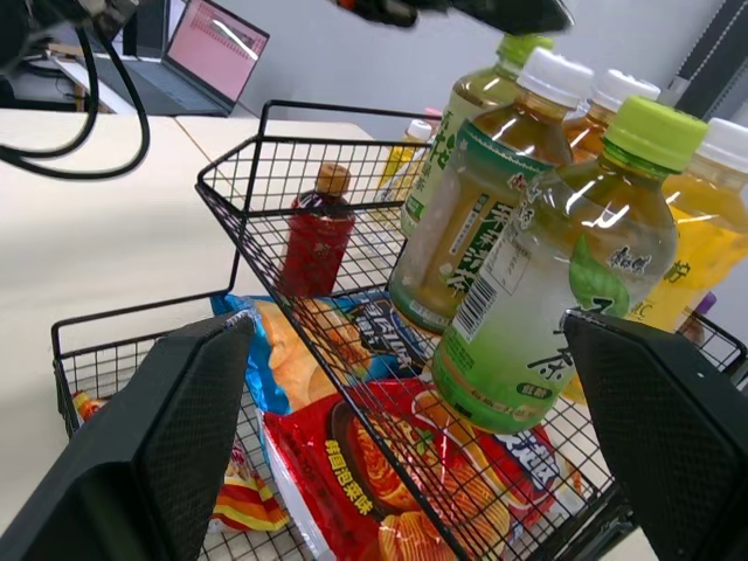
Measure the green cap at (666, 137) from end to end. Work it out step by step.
Real size ≈ 2.7 cm
Opposite edges: (616, 116), (695, 149)
Size in pixels = √((695 - 616)² + (149 - 116)²) = 86 px
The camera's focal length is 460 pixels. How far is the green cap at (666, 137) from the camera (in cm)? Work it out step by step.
Distance from the camera = focal length × real size / size in pixels = 460 × 2.7 / 86 = 14.4 cm
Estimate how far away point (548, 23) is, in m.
0.213
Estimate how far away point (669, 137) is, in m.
0.147
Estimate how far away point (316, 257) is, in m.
0.411
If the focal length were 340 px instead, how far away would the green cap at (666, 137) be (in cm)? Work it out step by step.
Distance from the camera = focal length × real size / size in pixels = 340 × 2.7 / 86 = 10.7 cm
